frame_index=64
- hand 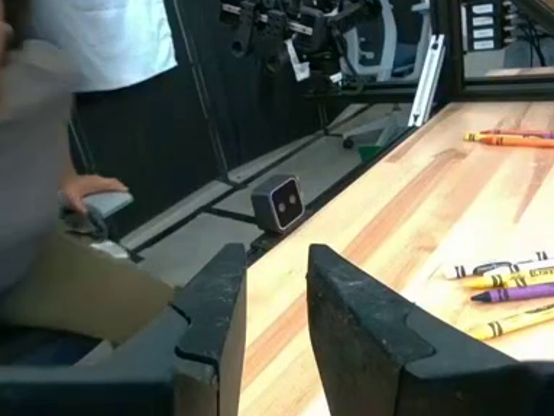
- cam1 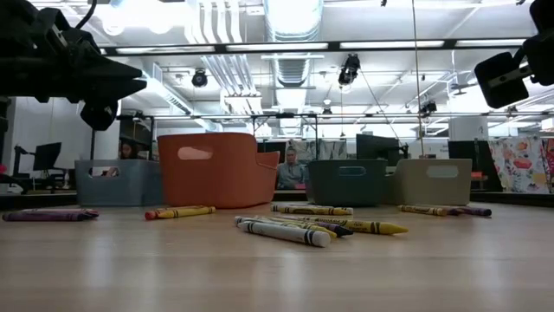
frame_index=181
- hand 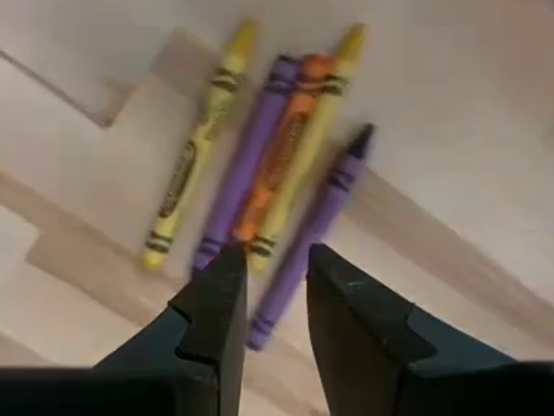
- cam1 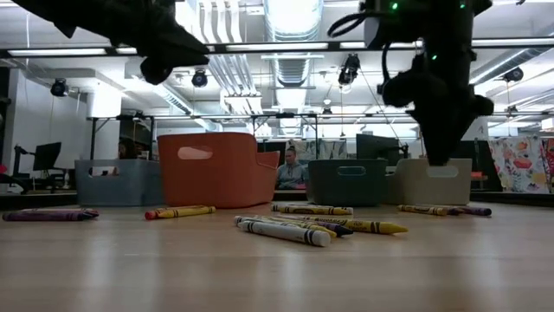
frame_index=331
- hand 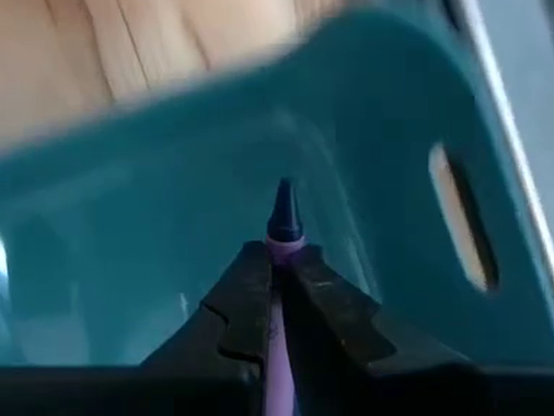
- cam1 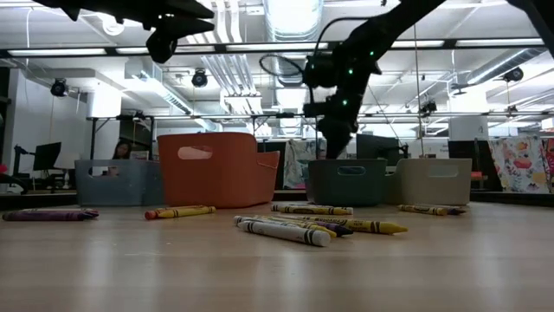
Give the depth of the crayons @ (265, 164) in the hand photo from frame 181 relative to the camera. about 0.16 meters
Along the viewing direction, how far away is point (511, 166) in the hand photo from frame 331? about 0.14 meters
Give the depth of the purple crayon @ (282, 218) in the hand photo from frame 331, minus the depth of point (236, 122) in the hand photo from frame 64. -2.39 meters
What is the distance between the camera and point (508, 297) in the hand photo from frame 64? about 0.34 meters
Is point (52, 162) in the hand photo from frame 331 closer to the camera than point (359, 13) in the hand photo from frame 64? yes
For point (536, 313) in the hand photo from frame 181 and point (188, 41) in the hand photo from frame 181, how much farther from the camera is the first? about 0.04 meters
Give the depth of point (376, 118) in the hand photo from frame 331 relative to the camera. about 0.16 meters
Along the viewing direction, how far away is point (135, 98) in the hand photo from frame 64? about 2.02 meters
